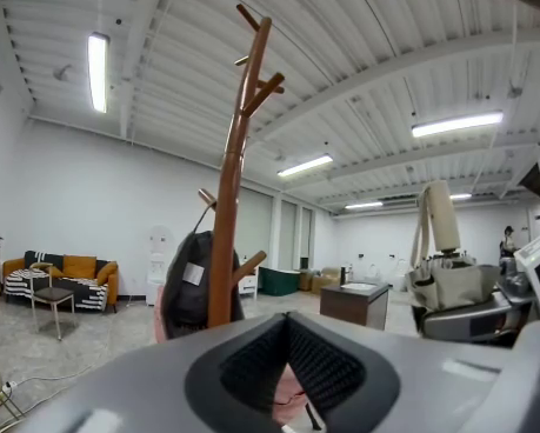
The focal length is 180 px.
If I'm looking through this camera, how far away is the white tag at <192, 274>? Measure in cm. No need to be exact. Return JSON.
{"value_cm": 26}
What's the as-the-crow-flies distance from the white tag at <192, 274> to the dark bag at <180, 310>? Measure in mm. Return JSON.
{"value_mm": 64}
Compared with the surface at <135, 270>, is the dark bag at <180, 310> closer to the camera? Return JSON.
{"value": true}
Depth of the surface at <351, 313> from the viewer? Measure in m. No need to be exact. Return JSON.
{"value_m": 1.28}
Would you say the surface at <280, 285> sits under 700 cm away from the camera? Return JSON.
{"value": true}
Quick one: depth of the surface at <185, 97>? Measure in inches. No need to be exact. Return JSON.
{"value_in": 76}
